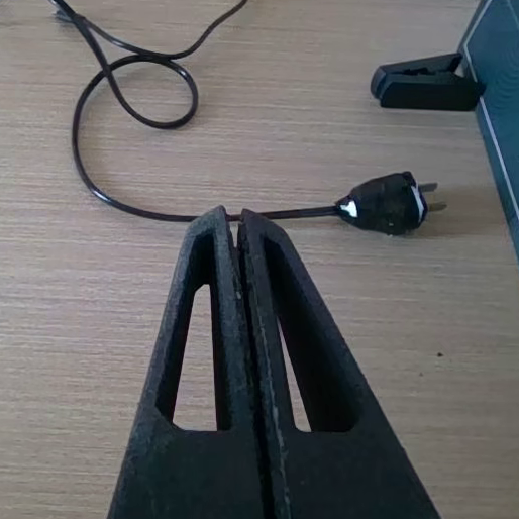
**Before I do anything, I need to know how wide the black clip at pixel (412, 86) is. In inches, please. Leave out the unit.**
1.3

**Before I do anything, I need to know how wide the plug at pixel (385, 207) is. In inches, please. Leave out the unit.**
1.4

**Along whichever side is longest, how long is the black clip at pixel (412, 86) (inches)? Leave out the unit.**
2.7

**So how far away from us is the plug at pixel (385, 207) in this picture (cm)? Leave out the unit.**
36.7

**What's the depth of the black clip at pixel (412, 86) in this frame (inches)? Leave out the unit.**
16.6

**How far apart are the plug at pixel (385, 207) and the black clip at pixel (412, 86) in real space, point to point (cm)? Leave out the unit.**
10.6

